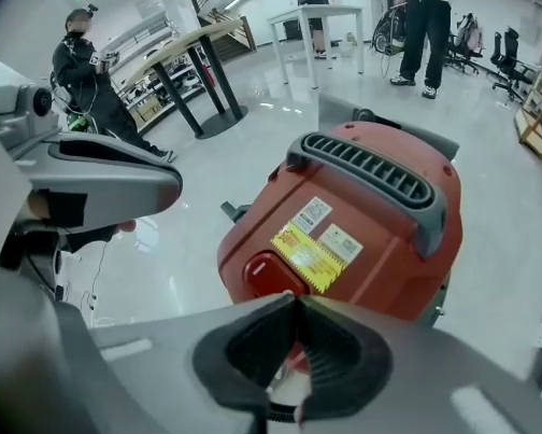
Point to a yellow label, then give the depth in inches.
(299,252), 5 in
